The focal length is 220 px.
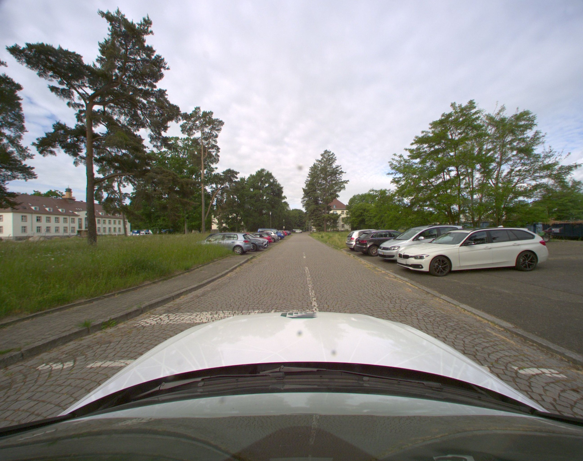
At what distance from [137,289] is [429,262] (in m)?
8.61

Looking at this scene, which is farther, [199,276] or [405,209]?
[405,209]

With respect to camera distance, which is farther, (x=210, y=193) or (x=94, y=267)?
(x=210, y=193)

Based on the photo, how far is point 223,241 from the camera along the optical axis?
13138 mm

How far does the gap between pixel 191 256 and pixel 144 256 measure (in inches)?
104

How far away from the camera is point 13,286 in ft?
14.7

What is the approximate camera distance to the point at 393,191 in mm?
20114

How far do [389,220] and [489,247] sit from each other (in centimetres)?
1237

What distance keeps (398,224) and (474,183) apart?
7443 mm

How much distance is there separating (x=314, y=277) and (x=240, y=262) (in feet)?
16.0

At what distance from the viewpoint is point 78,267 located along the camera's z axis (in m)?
5.52

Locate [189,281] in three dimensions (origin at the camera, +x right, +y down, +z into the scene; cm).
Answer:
(-329, 160, 679)

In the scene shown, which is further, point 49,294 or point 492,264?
point 492,264

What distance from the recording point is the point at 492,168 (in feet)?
56.0

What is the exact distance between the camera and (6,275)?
4.92 metres

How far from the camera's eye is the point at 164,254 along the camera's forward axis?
26.1ft

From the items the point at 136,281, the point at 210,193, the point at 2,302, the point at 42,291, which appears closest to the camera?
the point at 2,302

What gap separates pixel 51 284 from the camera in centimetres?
485

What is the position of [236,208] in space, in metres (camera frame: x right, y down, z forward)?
(-19.27, -6.55, 70.60)

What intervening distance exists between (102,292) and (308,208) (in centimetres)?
7441

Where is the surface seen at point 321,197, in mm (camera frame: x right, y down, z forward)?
(9011, -10752, 74358)

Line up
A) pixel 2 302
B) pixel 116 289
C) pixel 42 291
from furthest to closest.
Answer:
pixel 116 289
pixel 42 291
pixel 2 302

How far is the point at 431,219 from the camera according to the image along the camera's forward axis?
57.8 feet
